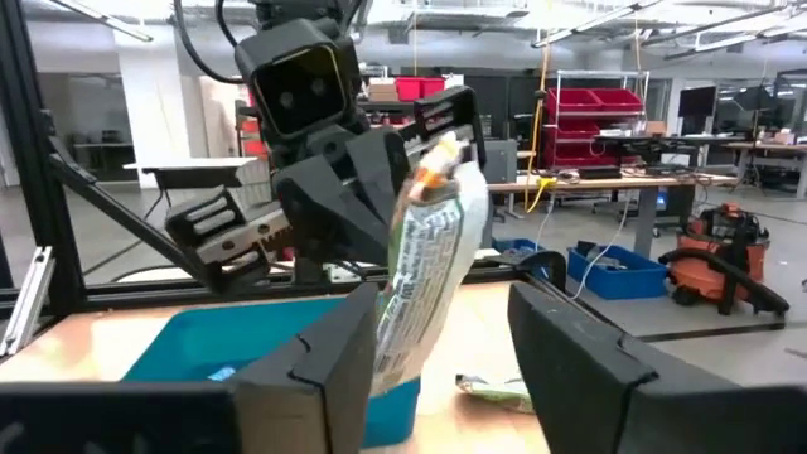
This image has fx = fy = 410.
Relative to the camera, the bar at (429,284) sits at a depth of 0.139 m.
